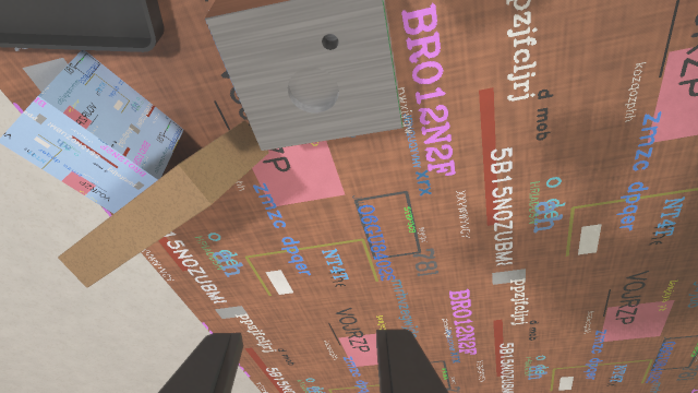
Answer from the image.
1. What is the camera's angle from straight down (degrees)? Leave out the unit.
44
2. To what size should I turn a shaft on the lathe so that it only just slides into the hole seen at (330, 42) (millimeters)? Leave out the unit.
8
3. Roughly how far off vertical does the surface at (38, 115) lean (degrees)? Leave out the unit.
90
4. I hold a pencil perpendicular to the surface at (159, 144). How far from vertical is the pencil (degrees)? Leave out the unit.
90
